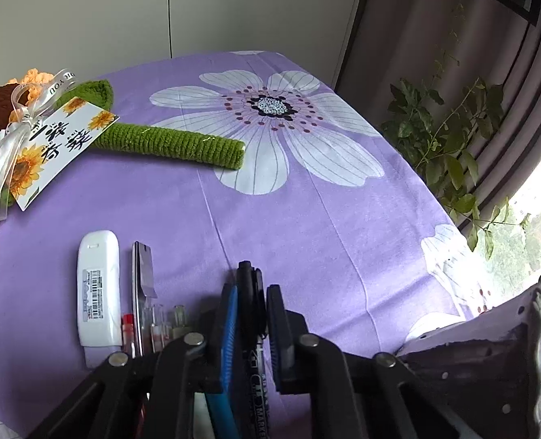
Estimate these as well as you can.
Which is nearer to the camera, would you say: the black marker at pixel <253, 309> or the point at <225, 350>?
the point at <225, 350>
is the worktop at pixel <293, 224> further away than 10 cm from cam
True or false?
true
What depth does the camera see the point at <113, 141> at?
16.1 cm
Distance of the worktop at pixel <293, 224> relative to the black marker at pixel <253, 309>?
6.8 cm
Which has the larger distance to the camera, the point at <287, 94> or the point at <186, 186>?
the point at <287, 94>
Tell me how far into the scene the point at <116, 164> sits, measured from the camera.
17.2 cm
